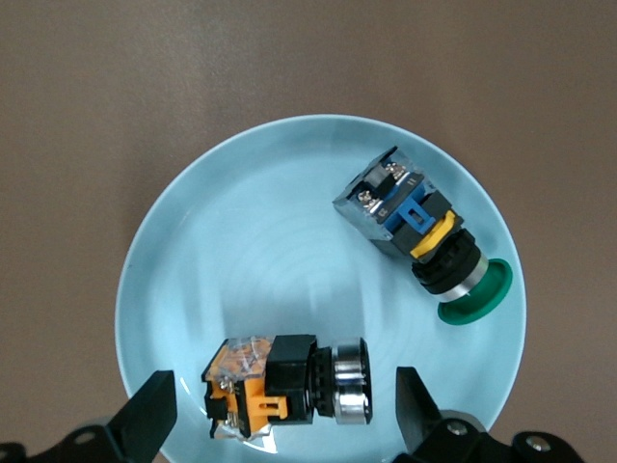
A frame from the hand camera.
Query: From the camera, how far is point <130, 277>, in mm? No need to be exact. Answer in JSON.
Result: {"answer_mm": 158}
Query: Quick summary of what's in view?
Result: Two push-button style switch assemblies lie on a light blue plate on a brown surface, with black gripper fingers at the bottom edge.
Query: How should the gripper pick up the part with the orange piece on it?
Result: Close the jaws across the sides of its black middle section and lift straight up, keeping off the clear cover.
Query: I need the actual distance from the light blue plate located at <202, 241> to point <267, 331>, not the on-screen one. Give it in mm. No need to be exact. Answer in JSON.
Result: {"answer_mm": 53}
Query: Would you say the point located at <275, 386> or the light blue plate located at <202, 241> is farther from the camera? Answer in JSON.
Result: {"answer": "light blue plate"}
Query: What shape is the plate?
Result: Round
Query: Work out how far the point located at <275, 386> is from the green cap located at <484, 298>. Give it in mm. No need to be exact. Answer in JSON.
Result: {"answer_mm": 94}
